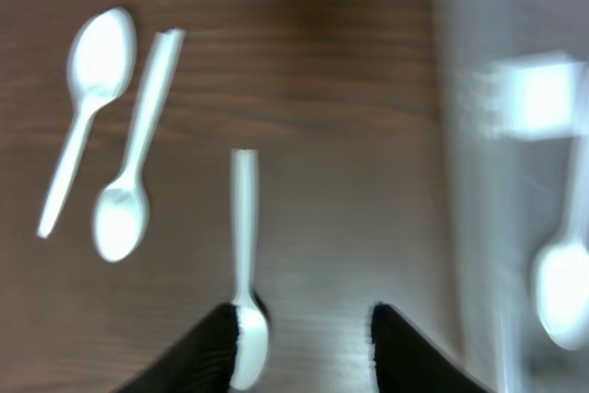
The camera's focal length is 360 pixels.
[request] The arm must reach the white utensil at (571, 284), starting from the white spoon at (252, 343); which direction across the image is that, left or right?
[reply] right
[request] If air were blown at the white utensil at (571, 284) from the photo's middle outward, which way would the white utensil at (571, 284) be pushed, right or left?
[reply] right
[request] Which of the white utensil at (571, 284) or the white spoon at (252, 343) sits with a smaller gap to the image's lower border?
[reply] the white spoon
